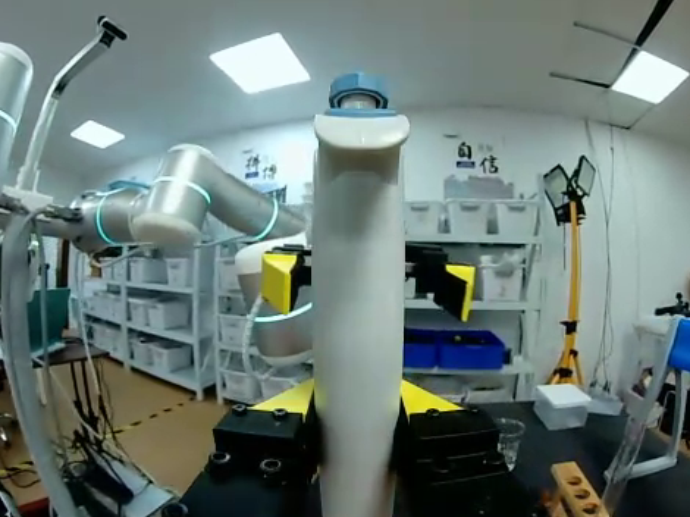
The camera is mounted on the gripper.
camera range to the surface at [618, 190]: 193cm
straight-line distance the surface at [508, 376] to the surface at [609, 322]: 106cm
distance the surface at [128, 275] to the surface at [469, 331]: 334cm
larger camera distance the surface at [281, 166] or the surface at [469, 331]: the surface at [281, 166]
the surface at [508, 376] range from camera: 204cm
